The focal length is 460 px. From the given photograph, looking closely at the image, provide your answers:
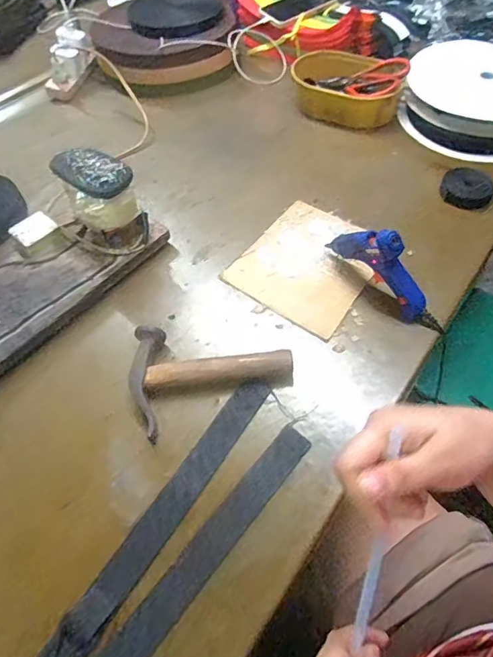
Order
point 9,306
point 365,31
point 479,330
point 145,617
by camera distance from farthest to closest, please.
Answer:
point 479,330
point 365,31
point 9,306
point 145,617

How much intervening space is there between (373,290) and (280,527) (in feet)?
0.92

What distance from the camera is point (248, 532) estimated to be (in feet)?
1.41

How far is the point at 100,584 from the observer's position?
41.9 centimetres

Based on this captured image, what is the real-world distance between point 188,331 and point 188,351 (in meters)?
0.03

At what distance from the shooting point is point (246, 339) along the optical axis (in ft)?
1.74

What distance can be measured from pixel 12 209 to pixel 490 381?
0.80 m

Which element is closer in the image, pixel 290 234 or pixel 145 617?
pixel 145 617

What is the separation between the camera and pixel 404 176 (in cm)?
67.3

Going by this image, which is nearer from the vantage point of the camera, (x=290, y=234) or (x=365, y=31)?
(x=290, y=234)

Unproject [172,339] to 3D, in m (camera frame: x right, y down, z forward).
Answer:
(-0.082, 0.012, 0.535)

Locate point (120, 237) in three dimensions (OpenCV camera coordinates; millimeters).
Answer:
(-157, -116, 586)

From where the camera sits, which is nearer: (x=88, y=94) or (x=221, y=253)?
(x=221, y=253)

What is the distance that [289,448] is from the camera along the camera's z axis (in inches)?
18.04

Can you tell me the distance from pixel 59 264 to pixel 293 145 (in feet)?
1.29

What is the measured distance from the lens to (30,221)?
58.8cm

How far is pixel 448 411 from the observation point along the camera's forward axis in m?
0.29

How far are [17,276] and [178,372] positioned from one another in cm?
24.5

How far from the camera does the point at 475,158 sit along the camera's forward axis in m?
0.68

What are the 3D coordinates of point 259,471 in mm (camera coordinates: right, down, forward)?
(14, 137, 458)

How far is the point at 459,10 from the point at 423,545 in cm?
82.4

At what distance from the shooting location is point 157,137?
0.74 m

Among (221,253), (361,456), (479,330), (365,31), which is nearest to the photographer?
(361,456)
